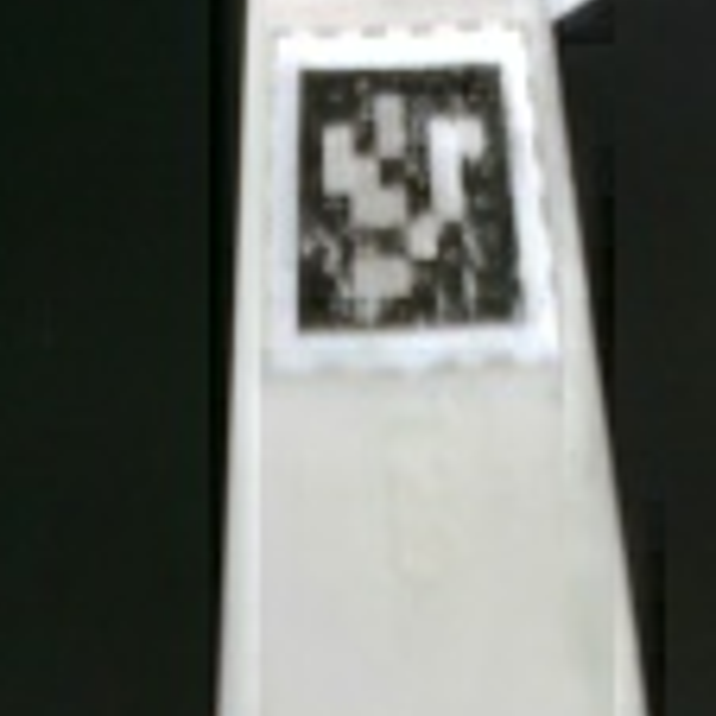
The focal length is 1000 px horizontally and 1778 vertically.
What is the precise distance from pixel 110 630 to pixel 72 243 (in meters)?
0.075

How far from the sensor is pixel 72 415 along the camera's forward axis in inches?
9.63

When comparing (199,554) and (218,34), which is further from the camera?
(218,34)

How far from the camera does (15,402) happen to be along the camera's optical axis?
0.253 meters

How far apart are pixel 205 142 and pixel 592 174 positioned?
0.338ft

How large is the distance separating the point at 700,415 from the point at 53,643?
0.455 feet

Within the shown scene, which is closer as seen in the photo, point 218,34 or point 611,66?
point 611,66

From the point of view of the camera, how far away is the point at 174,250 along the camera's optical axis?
0.254 metres

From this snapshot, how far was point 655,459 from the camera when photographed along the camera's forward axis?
0.188 meters

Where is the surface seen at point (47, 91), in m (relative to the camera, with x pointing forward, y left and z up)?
(0.297, 0.091, 0.044)

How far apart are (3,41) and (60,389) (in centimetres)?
9.6

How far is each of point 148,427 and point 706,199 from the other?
0.418ft

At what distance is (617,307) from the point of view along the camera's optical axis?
204 mm

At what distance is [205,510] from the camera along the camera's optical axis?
0.722ft

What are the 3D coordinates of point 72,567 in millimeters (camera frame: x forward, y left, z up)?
(227, 65, -27)

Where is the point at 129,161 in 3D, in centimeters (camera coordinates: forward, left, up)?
(27.3, 6.2, 3.0)

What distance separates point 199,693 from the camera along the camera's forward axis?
0.204 m

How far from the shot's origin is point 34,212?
0.279 m

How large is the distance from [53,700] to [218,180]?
0.085 meters

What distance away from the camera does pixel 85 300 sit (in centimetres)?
25.9
